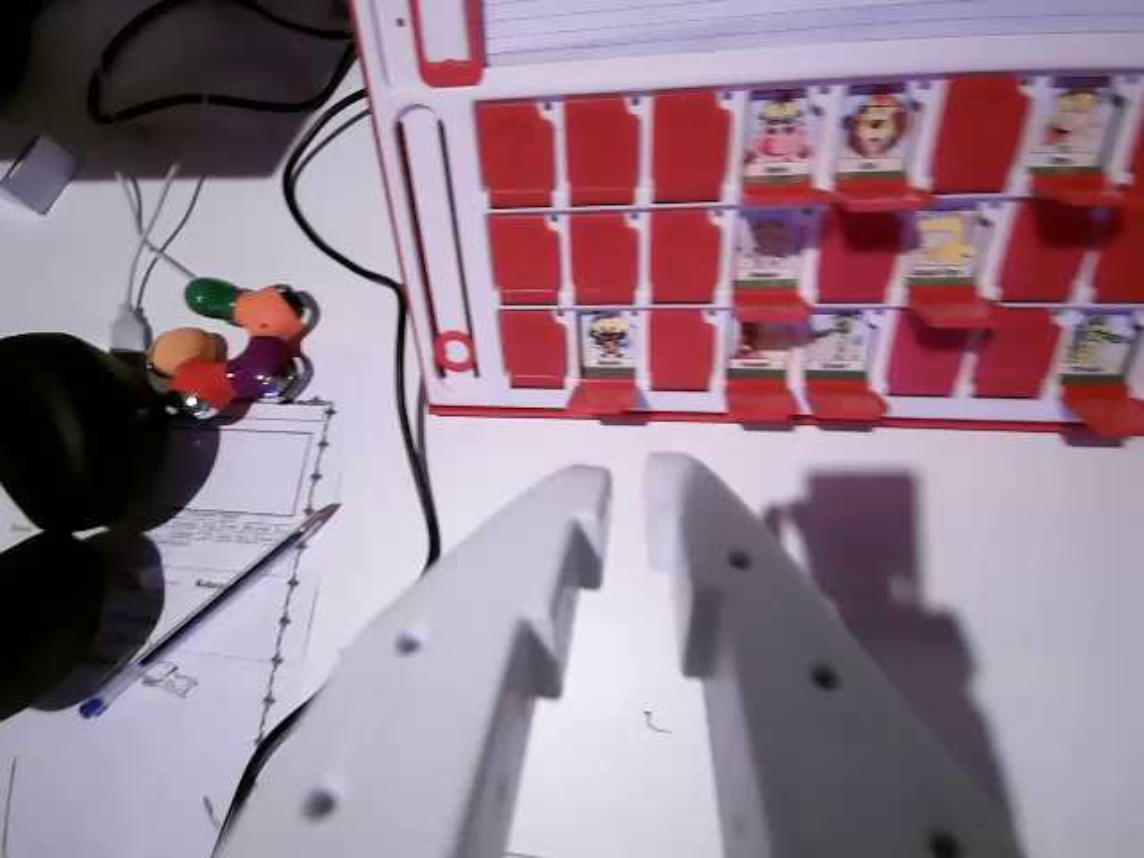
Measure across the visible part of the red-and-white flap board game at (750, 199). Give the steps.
Actual size ≈ 13.6 cm
Opposite edges: (743, 421), (755, 48)
Size in pixels = √((755 − 743)² + (421 − 48)²) = 373 px
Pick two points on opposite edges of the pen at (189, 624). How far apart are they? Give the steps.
Actual size ≈ 14.5 cm
Opposite edges: (82, 715), (334, 504)
Size in pixels = √((334 − 82)² + (715 − 504)²) = 329 px
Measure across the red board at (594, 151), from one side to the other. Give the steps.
Actual size ≈ 2.5 cm
Opposite edges: (567, 151), (637, 151)
Size in pixels = 637 − 567 = 70 px
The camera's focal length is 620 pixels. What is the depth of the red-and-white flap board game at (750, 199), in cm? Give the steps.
Depth = focal length × actual size / size in pixels = 620 × 13.6 / 373 = 22.6 cm
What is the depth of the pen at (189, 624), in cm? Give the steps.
Depth = focal length × actual size / size in pixels = 620 × 14.5 / 329 = 27.3 cm
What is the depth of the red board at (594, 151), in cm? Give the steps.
Depth = focal length × actual size / size in pixels = 620 × 2.5 / 70 = 22.1 cm
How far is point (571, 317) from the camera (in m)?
0.258
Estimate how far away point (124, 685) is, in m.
0.281
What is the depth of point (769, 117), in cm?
21.2
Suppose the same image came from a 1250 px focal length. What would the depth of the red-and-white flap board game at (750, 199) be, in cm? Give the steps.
Depth = focal length × actual size / size in pixels = 1250 × 13.6 / 373 = 45.6 cm
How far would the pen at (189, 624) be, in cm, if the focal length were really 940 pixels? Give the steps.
Depth = focal length × actual size / size in pixels = 940 × 14.5 / 329 = 41.4 cm
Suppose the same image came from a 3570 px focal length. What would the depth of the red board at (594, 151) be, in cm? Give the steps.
Depth = focal length × actual size / size in pixels = 3570 × 2.5 / 70 = 127.5 cm
